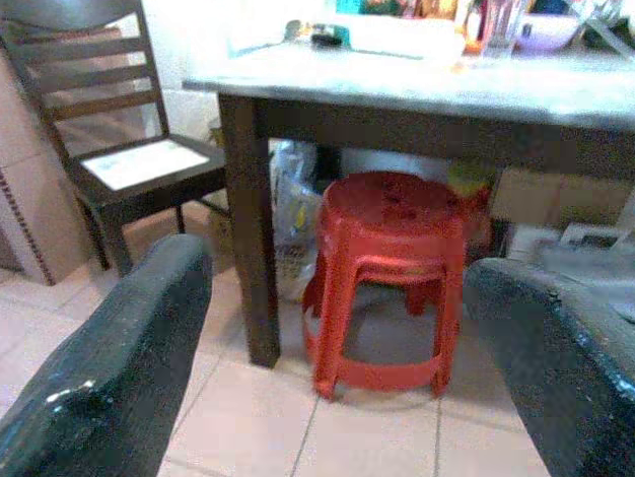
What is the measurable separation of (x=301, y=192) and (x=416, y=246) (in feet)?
1.39

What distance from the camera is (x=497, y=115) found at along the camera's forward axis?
1.721 feet

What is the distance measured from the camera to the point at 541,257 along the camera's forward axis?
1.02 metres

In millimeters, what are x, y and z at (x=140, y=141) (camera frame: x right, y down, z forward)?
(-518, -284, 1213)

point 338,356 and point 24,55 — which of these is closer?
point 338,356

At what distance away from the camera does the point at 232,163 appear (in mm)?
731

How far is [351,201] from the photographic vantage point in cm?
82.6

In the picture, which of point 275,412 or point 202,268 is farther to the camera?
point 275,412

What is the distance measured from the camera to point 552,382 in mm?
71

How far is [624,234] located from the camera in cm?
97.6

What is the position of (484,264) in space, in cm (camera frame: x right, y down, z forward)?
(4.1, 0.6, 10.2)

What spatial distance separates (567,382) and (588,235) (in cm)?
112.7

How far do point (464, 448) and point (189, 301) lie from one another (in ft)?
3.23

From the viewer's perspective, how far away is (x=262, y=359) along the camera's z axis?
103.0cm

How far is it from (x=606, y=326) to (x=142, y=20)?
1.37 meters

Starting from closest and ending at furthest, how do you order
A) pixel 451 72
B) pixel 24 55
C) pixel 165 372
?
1. pixel 165 372
2. pixel 451 72
3. pixel 24 55

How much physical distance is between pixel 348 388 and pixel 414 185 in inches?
20.12

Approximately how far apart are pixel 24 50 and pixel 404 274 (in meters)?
1.05

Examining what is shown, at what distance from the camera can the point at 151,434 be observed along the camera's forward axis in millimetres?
70

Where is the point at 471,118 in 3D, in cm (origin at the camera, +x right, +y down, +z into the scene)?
(20.8, -16.2, 55.5)

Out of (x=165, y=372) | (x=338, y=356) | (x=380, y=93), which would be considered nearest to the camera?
(x=165, y=372)

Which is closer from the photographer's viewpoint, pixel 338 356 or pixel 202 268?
pixel 202 268

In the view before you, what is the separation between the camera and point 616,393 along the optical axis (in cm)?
5.8
